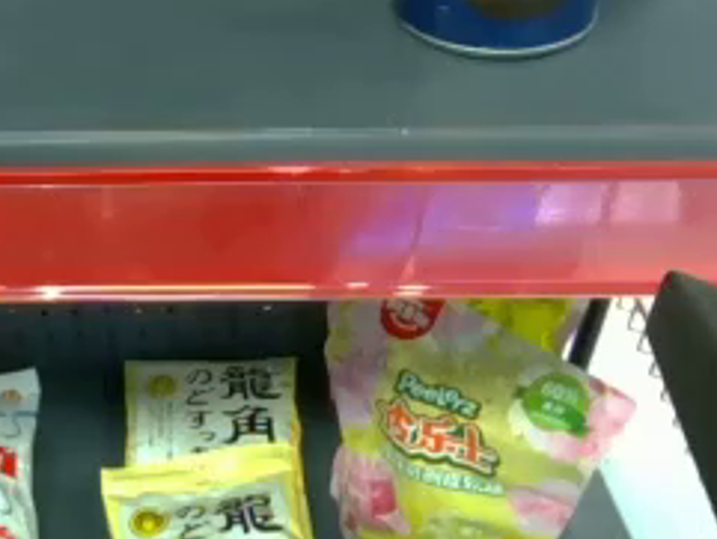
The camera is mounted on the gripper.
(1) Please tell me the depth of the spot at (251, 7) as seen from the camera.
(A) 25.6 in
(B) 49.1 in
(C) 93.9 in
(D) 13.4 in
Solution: D
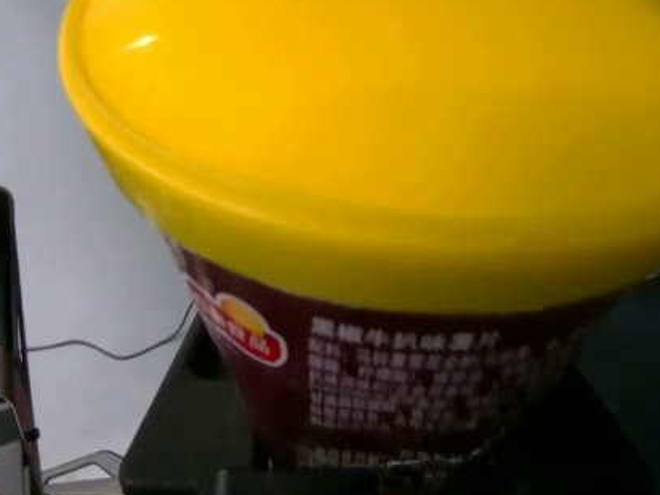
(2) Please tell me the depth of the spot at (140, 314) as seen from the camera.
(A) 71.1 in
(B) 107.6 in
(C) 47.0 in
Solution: C
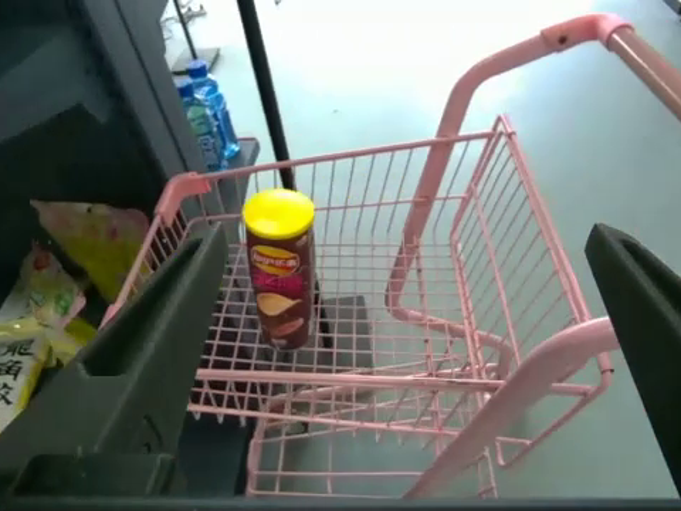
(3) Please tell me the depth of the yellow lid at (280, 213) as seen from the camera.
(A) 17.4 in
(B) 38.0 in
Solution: A
